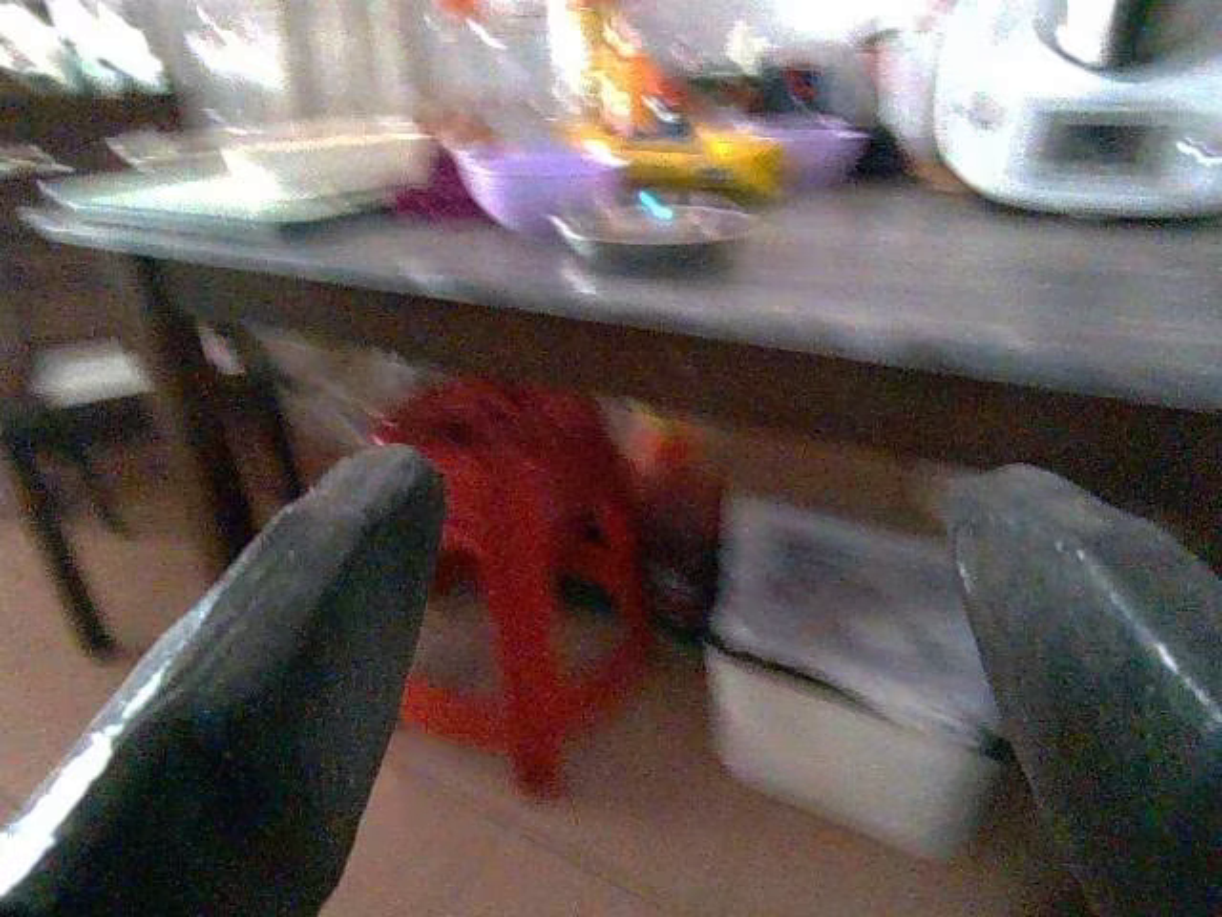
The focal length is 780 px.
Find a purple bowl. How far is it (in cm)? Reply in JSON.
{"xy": [520, 186], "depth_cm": 64.2}
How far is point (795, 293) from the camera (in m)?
0.52
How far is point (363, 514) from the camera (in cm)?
7.9
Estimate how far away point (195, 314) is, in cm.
81.9
